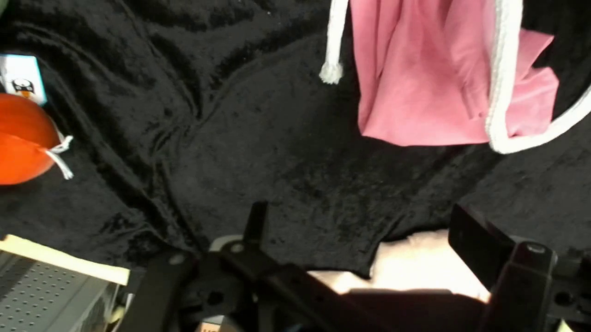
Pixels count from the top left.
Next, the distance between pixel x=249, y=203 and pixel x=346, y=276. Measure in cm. 13.7
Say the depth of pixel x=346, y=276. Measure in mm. 378
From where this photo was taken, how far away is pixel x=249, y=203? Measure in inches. 13.8
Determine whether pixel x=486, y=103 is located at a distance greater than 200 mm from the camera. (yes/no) Yes
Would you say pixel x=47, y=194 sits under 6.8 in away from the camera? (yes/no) No
